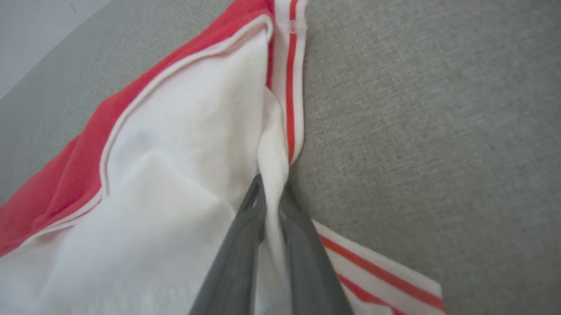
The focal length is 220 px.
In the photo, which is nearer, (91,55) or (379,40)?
(379,40)

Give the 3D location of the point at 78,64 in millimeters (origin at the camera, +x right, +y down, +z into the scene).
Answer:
(-178, -96, 182)

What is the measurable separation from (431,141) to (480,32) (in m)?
0.05

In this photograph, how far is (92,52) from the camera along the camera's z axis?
176 mm

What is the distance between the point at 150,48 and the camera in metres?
0.14

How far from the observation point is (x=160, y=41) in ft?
0.44

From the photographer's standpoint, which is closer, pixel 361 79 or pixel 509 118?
pixel 509 118

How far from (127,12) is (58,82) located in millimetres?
97

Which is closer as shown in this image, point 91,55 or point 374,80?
point 374,80

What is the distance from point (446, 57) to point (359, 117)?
0.04 meters

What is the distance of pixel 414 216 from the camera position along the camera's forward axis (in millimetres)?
72

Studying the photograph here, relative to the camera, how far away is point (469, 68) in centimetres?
7.7

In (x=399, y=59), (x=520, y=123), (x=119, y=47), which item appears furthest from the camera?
(x=119, y=47)

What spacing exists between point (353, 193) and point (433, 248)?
31 millimetres

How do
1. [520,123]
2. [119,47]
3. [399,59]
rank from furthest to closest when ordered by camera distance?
1. [119,47]
2. [399,59]
3. [520,123]

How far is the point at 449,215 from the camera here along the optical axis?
2.71 inches

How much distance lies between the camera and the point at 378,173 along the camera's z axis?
0.08 m

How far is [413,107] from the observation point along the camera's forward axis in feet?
0.27

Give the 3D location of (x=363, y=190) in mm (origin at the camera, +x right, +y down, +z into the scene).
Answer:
(31, 6, 81)

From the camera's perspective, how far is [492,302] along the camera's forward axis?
5.9 cm

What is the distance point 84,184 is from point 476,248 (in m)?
0.17

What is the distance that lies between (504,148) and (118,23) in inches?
10.17

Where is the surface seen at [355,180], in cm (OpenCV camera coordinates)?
(2.9, 0.3, 8.2)
